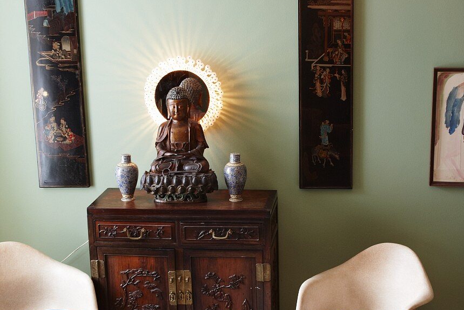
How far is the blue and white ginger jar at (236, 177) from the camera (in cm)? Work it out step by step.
Edges: (235, 152), (235, 202)
Physical size ≈ 28.1 cm
Size in pixels = 202 - 152 = 50 px
Focal length ≈ 570 px
Depth = focal length × physical size / size in pixels = 570 × 28.1 / 50 = 320.3 cm
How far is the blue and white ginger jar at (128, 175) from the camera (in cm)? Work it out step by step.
Edges: (126, 153), (126, 202)
Physical size ≈ 27.4 cm
Size in pixels = 202 - 153 = 49 px
Depth = focal length × physical size / size in pixels = 570 × 27.4 / 49 = 318.7 cm
